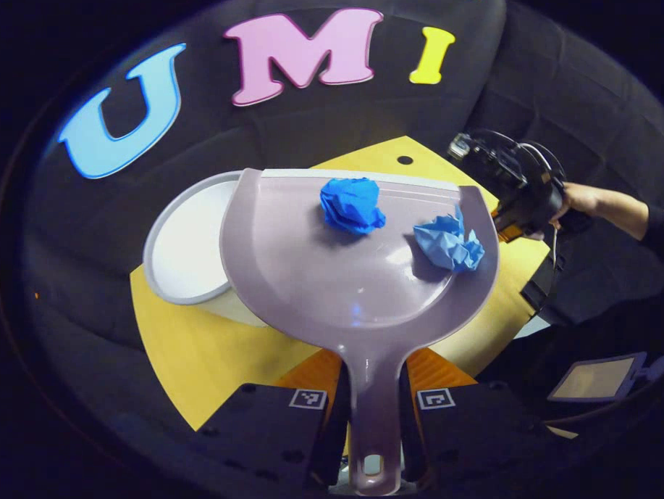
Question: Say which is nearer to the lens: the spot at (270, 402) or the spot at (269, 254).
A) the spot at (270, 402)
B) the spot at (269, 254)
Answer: A

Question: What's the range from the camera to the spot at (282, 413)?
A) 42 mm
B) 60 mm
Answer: B

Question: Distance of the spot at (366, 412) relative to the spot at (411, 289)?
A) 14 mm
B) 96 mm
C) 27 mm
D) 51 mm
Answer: B

